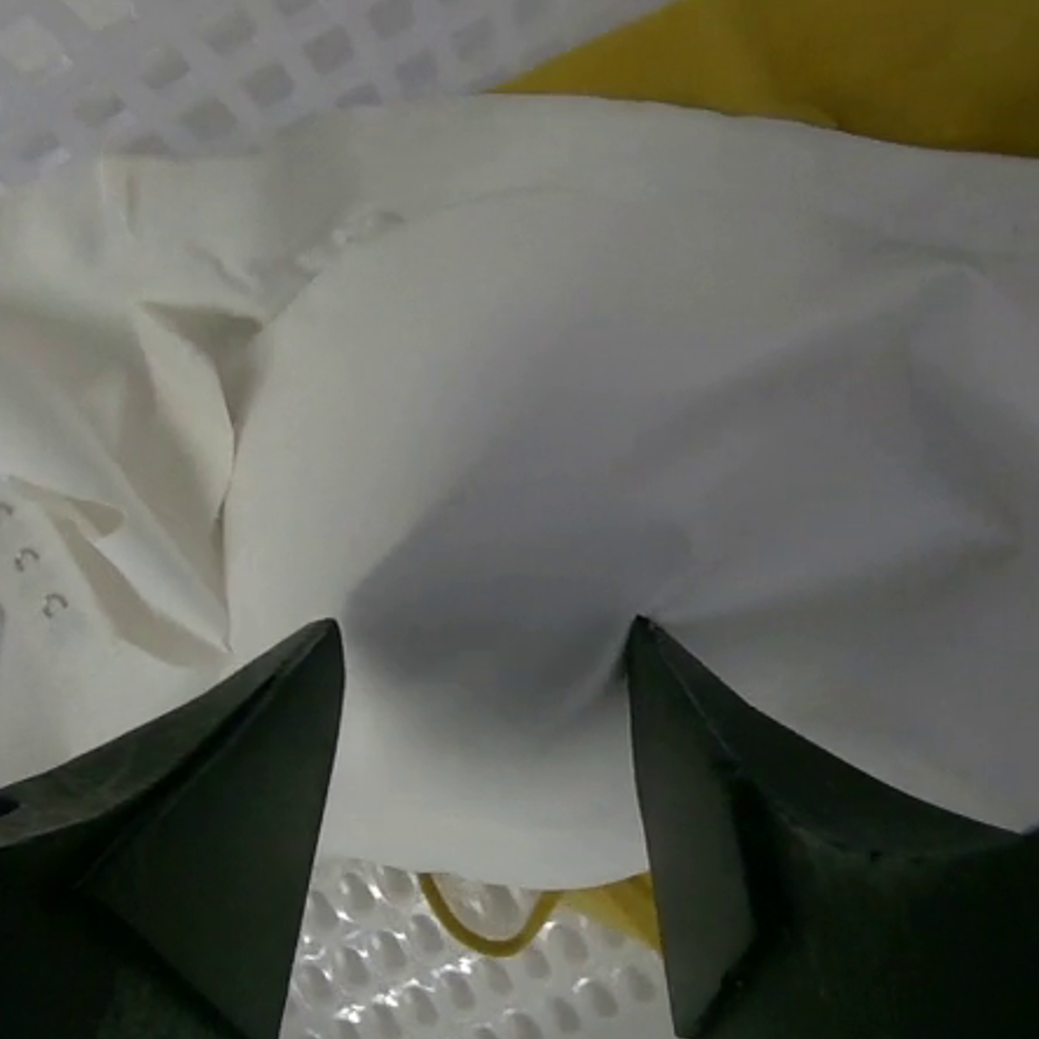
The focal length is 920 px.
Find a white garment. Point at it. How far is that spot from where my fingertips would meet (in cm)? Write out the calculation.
Where the fingertips would meet: pixel (481, 648), depth ≈ 14.9 cm
White garment: pixel (684, 398), depth ≈ 15.6 cm
Forward = object depth - fingertip depth = 15.6 - 14.9 = 0.7 cm
Right of the fingertips ≈ 3.4 cm
Down from the fingertips ≈ -4.1 cm
Straight-line distance = √(forward² + right² + down²) = √(0.7² + 3.4² + (-4.1)²) = 5.4 cm
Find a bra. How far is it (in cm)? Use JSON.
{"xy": [918, 59], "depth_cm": 15.1}
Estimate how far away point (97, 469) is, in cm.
16.5
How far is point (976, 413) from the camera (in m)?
0.157
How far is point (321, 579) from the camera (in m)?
0.166
